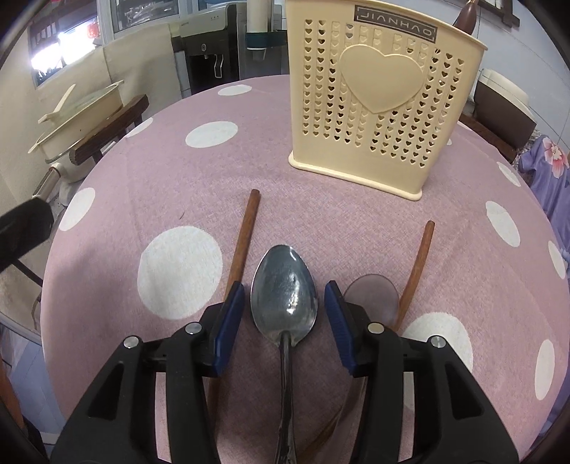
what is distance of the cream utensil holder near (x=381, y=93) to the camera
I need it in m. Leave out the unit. 0.117
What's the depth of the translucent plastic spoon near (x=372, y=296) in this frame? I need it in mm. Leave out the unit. 109
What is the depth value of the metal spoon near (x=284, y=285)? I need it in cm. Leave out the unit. 11.2
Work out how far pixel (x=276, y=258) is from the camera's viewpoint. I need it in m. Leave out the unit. 0.119
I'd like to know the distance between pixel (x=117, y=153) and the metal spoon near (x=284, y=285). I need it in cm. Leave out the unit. 31.7
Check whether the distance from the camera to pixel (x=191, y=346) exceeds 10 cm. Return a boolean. false
